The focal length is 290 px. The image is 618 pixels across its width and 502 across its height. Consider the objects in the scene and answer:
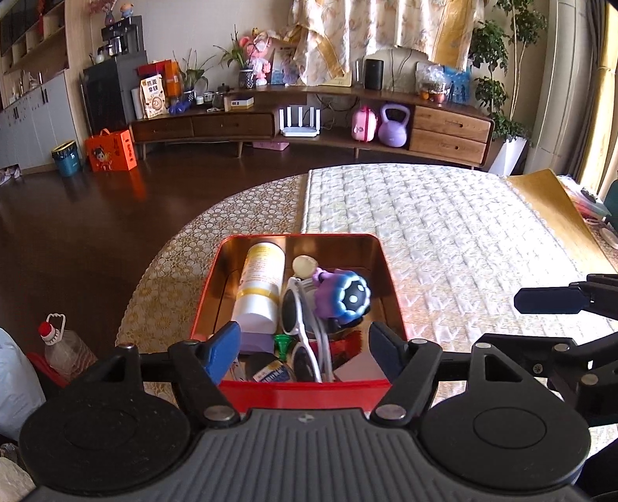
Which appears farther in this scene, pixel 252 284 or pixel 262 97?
pixel 262 97

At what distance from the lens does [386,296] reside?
29.5 cm

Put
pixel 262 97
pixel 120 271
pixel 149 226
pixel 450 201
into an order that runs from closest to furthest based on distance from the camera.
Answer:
pixel 450 201, pixel 120 271, pixel 149 226, pixel 262 97

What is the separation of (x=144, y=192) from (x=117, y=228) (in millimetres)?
371

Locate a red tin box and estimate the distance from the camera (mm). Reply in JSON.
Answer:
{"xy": [304, 391], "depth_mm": 199}

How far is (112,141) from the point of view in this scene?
1.716m

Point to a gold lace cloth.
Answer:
(183, 246)

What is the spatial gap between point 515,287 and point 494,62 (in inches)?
68.71

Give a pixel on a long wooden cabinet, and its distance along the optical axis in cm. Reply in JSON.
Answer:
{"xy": [308, 121], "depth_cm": 181.3}

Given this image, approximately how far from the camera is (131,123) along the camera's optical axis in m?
1.766

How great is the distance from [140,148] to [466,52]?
7.886ft

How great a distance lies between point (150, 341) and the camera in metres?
0.290

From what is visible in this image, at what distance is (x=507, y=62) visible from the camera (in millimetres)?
1198

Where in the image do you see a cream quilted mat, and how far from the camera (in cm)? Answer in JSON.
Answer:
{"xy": [445, 239], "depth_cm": 43.7}

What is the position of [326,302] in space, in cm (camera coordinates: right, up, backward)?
(1.6, -4.5, -25.5)

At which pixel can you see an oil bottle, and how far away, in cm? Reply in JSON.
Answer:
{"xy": [63, 348], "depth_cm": 55.6}

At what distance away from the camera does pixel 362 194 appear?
53.4 cm

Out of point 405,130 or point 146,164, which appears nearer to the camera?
point 405,130

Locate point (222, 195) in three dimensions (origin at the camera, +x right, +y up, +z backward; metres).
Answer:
(-0.476, 0.309, -1.552)

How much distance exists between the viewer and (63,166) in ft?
6.059

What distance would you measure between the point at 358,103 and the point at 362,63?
28.2cm

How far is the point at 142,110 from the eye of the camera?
174.6 centimetres
